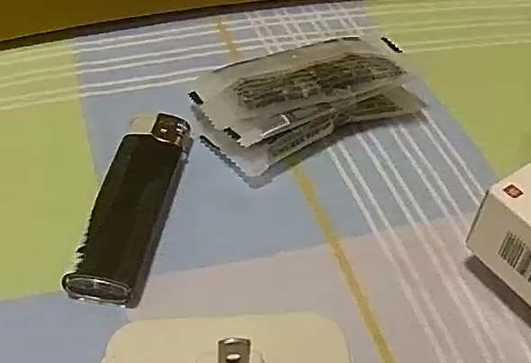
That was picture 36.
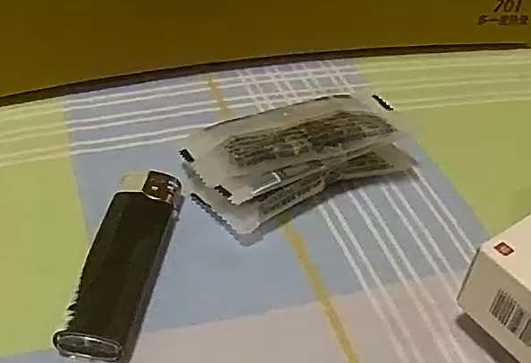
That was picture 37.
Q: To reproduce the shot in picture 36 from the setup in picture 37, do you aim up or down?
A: Down.
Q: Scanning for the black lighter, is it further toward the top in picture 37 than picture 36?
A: No.
